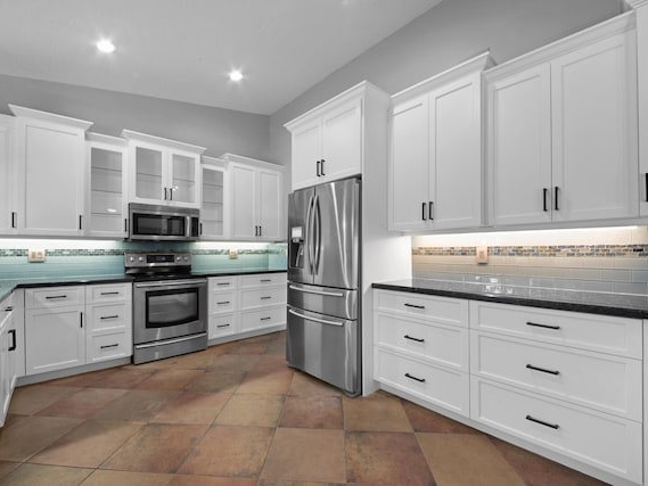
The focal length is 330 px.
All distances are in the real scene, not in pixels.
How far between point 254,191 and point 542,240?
330 centimetres

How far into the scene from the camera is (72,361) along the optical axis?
114 inches

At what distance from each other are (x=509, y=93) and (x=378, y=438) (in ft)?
7.62

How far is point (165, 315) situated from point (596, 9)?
4214mm

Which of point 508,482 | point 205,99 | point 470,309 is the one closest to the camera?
point 508,482

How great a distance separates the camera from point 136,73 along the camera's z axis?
11.3 ft

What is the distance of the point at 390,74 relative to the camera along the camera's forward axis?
3240mm

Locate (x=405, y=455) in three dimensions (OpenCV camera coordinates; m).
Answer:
(0.45, 1.19, 1.86)

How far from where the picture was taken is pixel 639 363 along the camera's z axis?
1508mm

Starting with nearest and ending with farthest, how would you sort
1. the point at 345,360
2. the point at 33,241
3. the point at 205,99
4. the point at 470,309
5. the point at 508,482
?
1. the point at 508,482
2. the point at 470,309
3. the point at 345,360
4. the point at 33,241
5. the point at 205,99

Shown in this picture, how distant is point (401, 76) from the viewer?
10.3 feet

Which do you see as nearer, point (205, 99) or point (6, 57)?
point (6, 57)

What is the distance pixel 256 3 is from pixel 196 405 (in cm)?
317

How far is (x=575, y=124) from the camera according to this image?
1906 millimetres

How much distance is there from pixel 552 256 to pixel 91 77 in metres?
4.54

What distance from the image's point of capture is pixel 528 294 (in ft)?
6.57

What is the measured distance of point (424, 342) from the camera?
91.5 inches

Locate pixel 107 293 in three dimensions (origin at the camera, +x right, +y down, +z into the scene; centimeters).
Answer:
(-207, 48, 309)

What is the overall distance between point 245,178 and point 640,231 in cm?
381

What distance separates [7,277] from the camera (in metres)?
3.05

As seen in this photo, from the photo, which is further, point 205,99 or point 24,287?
point 205,99

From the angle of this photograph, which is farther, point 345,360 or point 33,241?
point 33,241

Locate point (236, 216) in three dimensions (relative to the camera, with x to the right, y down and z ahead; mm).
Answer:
(-1140, -339, 4240)
